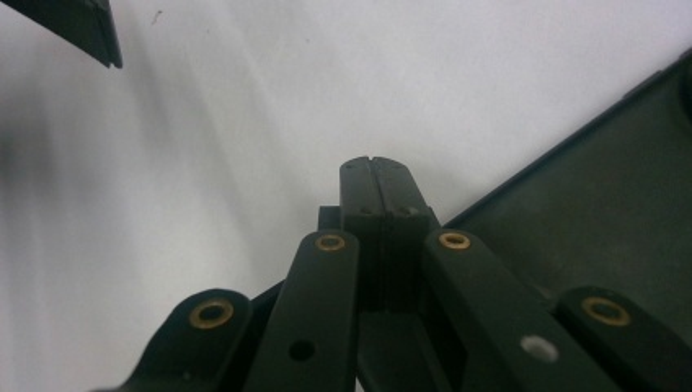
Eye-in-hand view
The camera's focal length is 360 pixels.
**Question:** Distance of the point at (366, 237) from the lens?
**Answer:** It's roughly 67 millimeters from the lens.

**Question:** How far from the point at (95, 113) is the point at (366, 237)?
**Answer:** Roughly 173 millimeters in a straight line.

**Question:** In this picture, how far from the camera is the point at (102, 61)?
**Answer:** Around 95 millimeters.

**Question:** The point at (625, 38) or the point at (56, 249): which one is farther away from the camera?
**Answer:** The point at (56, 249) lies farther out.

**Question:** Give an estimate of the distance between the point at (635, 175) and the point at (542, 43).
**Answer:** The distance is about 49 millimeters.

